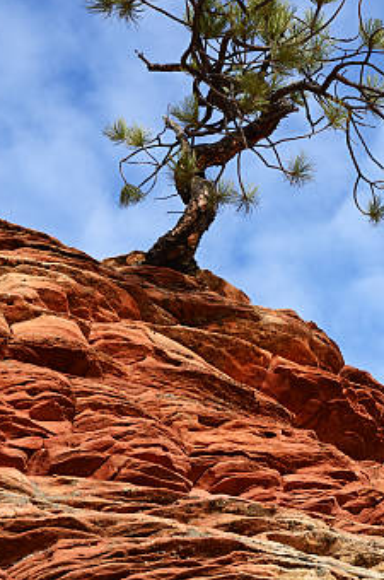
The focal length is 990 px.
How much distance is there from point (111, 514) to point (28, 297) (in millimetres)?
5517

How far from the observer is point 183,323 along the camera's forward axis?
15.2 meters

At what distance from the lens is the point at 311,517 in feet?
30.1

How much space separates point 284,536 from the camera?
26.6 ft

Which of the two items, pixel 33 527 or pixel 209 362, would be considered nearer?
pixel 33 527

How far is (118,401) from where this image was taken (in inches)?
409

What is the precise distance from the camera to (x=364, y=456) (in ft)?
48.5

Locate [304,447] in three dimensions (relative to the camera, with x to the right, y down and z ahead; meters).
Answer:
(1.28, 1.80, 11.22)

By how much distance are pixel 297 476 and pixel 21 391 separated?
304cm

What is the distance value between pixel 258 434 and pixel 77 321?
2887mm

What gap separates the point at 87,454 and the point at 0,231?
719cm

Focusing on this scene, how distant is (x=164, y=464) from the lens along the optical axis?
30.3 ft

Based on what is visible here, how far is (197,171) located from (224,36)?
2.46 metres

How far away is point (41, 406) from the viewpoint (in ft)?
32.1

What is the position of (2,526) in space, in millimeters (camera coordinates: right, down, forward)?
(-1294, 1618, 6832)

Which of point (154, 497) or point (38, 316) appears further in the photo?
point (38, 316)

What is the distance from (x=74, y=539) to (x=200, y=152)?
12560mm

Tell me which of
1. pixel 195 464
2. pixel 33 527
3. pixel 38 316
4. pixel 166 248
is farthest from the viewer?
pixel 166 248

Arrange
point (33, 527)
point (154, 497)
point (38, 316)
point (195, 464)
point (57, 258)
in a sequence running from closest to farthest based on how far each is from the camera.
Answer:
1. point (33, 527)
2. point (154, 497)
3. point (195, 464)
4. point (38, 316)
5. point (57, 258)

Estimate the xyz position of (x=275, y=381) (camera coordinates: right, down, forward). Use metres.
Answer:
(1.23, 1.34, 14.50)

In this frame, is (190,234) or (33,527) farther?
(190,234)

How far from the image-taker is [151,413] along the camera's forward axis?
1058 centimetres

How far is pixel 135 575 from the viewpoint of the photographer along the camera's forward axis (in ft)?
21.6
